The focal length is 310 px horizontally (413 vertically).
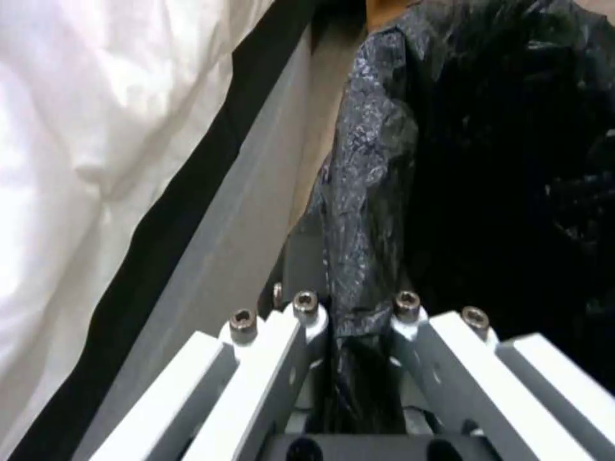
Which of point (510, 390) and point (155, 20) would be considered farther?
point (155, 20)

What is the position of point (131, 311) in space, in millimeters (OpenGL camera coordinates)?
(-195, -67, -343)

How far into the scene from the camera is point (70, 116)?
223mm

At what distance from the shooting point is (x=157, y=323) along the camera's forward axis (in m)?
0.373

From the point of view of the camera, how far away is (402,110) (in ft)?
0.400

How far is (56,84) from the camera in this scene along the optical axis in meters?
0.212

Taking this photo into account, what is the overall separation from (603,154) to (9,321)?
1.125 ft

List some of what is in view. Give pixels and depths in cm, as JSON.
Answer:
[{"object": "crinkled black bag", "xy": [365, 211], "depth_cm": 10.4}]

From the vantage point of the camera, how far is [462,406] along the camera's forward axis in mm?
73

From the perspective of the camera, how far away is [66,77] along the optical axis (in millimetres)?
217

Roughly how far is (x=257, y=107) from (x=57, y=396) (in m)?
0.442

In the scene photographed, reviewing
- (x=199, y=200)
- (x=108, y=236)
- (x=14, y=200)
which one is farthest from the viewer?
(x=199, y=200)

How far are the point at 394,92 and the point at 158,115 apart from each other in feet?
0.809

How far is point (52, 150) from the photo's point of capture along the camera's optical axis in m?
0.214

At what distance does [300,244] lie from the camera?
117 millimetres

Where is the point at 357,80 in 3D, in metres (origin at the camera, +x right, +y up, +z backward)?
(0.020, 0.046, -0.127)

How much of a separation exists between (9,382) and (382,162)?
0.256 meters

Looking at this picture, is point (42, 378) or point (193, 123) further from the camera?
point (193, 123)
